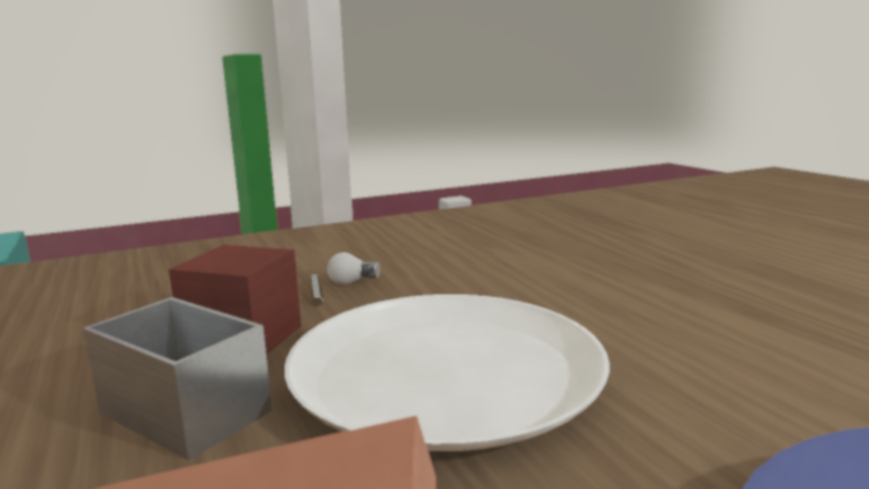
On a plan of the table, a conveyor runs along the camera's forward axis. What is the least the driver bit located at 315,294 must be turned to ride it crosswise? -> 77°
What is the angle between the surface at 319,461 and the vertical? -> 77°
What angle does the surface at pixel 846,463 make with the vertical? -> 64°
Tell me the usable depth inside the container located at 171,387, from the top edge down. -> 4.1 centimetres
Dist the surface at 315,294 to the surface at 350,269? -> 3.6 centimetres
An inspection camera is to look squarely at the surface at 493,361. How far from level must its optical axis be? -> 90°
